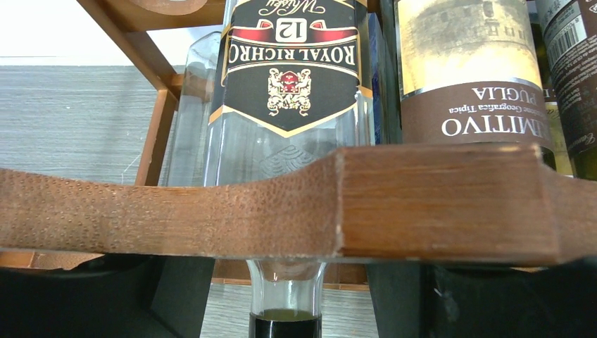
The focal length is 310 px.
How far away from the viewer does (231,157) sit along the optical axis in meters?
0.106

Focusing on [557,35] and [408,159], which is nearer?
[408,159]

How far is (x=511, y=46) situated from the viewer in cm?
13.7

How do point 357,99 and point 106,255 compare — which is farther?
point 357,99

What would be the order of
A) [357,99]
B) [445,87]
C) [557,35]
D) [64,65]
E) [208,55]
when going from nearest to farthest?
[357,99], [445,87], [557,35], [208,55], [64,65]

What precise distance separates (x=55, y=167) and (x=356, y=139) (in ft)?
1.352

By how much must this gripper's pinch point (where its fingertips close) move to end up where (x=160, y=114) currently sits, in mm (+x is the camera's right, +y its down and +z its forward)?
(-141, -81, 177)

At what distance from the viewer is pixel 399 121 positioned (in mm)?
151

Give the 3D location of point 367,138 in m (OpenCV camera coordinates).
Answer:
(0.027, -0.013, 0.112)

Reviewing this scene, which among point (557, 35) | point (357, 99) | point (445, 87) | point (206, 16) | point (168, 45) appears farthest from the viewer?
point (168, 45)

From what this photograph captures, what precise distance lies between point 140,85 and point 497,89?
0.407 metres

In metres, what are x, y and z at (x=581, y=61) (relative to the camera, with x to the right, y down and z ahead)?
(0.144, -0.056, 0.152)

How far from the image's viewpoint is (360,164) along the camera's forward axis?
49 millimetres

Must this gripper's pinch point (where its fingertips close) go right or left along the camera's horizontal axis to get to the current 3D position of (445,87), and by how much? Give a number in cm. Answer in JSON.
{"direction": "right", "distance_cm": 7.1}

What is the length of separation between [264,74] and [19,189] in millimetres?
80

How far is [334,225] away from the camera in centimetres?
4.9

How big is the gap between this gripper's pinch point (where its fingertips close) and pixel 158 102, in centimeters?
25.3

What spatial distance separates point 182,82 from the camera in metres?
0.337

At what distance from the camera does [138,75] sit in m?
0.409

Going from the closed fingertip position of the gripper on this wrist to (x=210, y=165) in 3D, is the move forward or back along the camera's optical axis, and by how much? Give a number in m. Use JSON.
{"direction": "back", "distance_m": 0.041}

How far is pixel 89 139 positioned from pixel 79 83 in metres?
0.100

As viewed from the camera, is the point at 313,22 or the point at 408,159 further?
the point at 313,22

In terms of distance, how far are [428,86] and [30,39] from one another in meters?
0.547

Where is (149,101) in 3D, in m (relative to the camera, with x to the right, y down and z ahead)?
(-0.187, -0.091, 0.389)

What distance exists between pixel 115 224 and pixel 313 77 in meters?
0.081

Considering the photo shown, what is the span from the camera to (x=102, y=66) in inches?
16.72

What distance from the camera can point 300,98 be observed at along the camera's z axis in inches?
4.36
